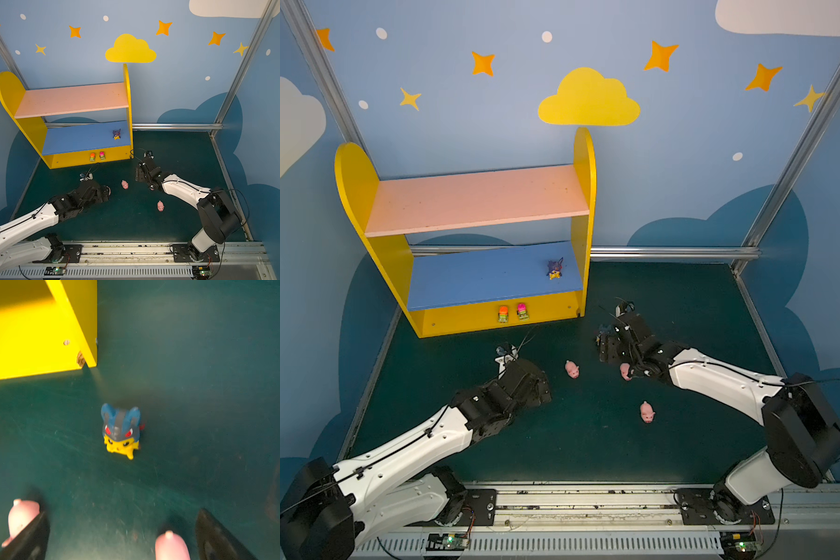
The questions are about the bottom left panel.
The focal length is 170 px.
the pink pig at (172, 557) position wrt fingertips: Right by 47 millimetres, down by 74 millimetres, forward by 24 millimetres.
